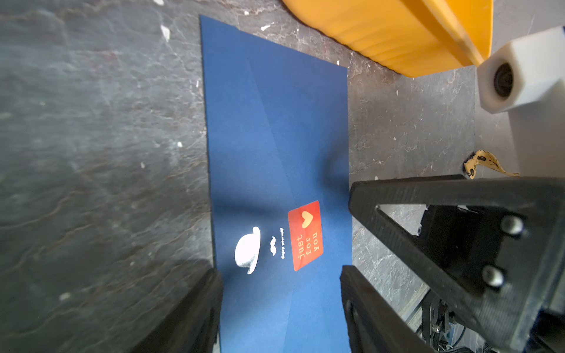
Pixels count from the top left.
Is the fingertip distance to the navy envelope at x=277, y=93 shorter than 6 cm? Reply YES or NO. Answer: NO
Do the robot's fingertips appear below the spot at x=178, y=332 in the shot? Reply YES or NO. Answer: NO
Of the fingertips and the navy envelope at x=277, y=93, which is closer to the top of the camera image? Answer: the navy envelope at x=277, y=93
